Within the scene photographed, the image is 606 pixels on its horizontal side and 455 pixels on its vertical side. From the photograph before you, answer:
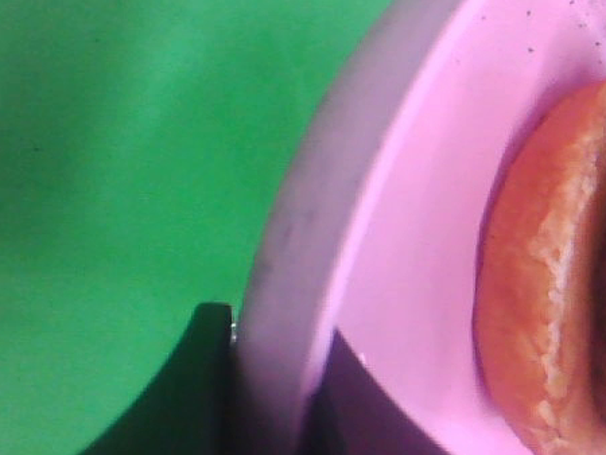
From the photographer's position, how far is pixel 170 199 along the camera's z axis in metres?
0.272

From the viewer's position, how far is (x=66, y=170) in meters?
0.242

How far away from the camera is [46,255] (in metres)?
0.240

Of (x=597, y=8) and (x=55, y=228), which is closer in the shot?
(x=597, y=8)

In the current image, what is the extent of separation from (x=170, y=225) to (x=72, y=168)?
48 mm

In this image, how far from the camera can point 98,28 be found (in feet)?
0.803

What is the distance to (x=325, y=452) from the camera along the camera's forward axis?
8.4 cm

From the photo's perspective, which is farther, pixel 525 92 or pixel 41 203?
pixel 41 203

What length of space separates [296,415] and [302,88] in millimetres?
242

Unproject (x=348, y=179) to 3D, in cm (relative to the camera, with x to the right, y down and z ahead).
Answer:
(0.6, -0.6, 8.9)

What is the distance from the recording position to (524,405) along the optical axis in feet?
0.511

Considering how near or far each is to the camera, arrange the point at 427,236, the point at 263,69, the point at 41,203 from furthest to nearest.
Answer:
the point at 263,69 → the point at 41,203 → the point at 427,236

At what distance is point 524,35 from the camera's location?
0.154 metres

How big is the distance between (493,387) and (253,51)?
0.186 meters

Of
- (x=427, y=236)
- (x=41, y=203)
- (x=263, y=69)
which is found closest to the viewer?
(x=427, y=236)

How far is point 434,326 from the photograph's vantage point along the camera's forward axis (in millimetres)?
155

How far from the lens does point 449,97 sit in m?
0.144

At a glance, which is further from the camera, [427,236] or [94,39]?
[94,39]

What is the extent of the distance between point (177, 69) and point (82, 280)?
9.2cm

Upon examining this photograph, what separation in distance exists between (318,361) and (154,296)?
0.193m

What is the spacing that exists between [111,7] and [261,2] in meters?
0.075

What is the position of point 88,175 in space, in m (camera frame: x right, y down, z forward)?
(-0.081, -0.019, 0.248)

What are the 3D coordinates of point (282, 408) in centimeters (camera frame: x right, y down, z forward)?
(-0.3, 2.3, 8.8)
